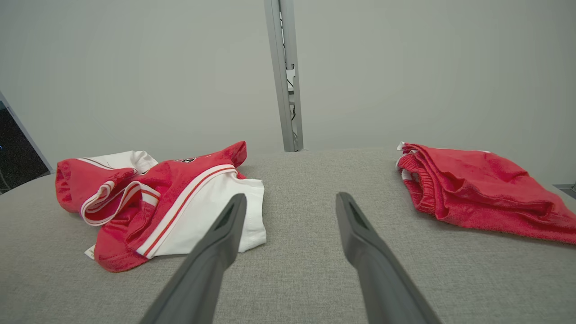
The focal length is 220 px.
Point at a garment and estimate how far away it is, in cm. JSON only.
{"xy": [155, 201], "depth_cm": 24.6}
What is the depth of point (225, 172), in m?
0.286
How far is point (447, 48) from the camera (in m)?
0.567
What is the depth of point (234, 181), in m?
0.283
